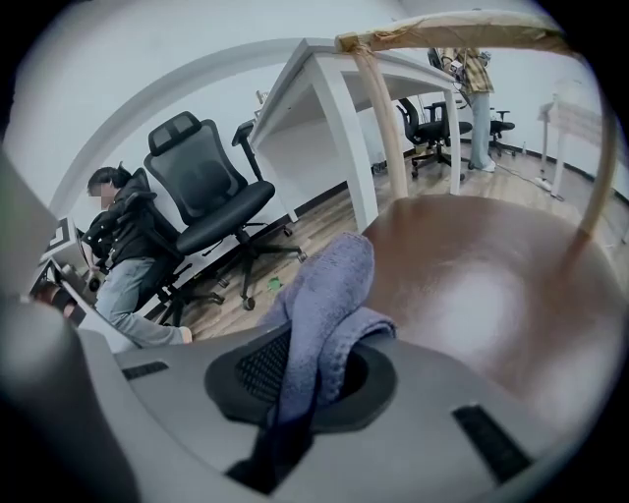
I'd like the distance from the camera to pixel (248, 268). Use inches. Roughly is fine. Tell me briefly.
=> Pixel (248, 268) sits about 33 inches away.
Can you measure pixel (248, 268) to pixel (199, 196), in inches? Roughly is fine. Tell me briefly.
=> Close to 22 inches.
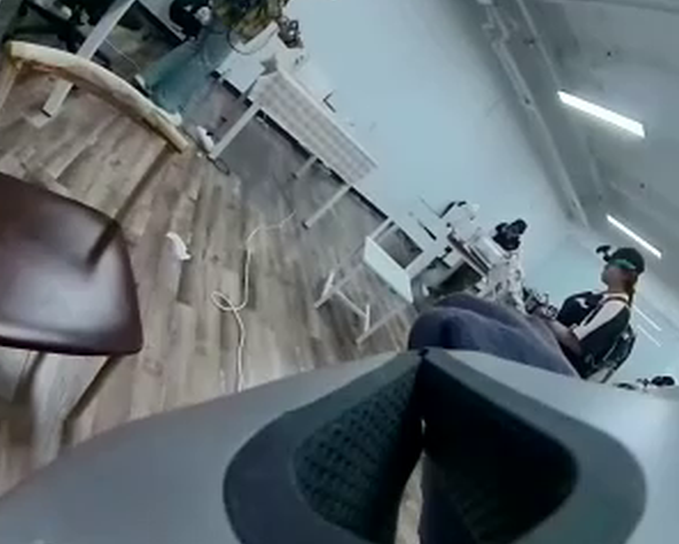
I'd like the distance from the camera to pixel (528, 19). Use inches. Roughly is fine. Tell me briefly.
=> Pixel (528, 19) sits about 105 inches away.
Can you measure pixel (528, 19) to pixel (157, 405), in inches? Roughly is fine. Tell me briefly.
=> Close to 168 inches.
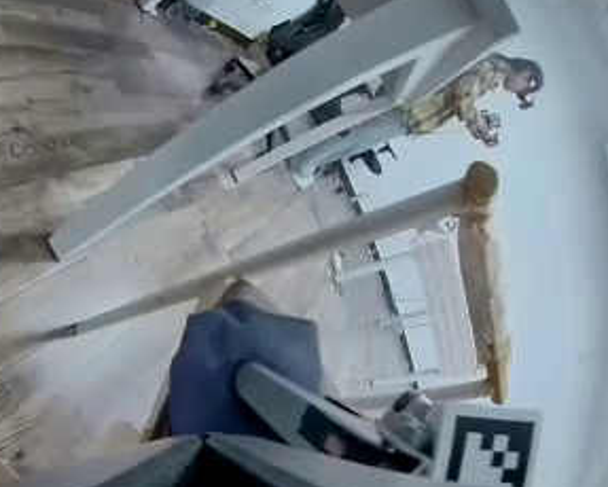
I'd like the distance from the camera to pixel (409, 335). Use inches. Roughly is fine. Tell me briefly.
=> Pixel (409, 335) sits about 155 inches away.
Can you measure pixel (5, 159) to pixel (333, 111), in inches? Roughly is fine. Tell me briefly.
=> Close to 59 inches.
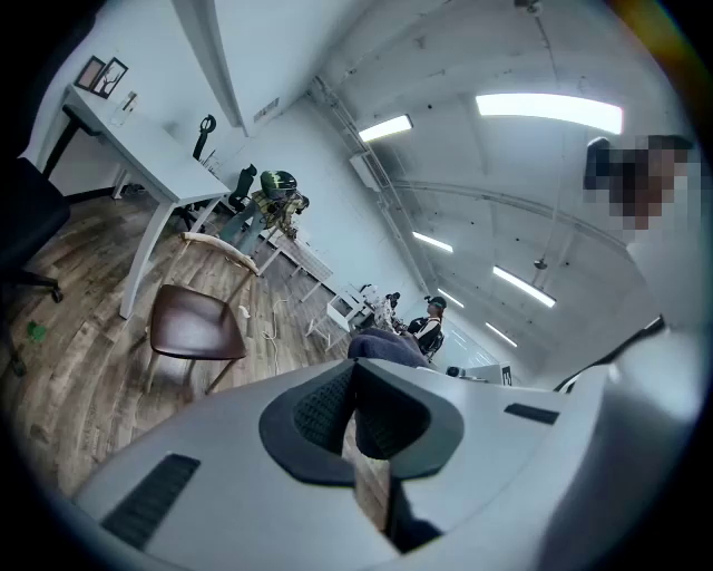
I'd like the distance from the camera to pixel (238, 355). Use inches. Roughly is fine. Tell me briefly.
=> Pixel (238, 355) sits about 24 inches away.
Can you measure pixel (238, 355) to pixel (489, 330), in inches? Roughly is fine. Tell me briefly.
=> Close to 274 inches.
